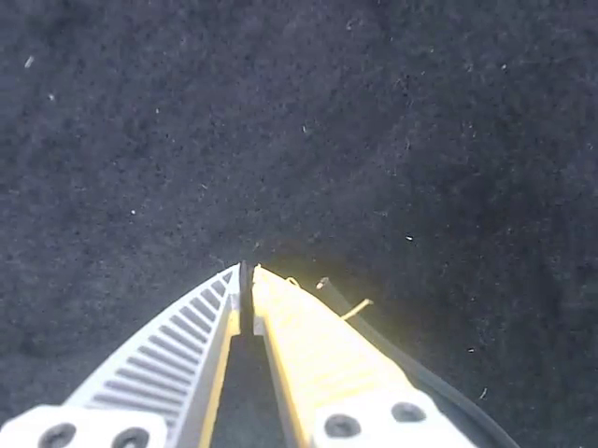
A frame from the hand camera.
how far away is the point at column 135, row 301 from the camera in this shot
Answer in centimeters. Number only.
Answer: 13.1
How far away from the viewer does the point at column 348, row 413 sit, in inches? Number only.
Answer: 2.8
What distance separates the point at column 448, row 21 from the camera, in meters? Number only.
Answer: 0.126
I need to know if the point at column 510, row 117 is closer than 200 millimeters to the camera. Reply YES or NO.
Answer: YES
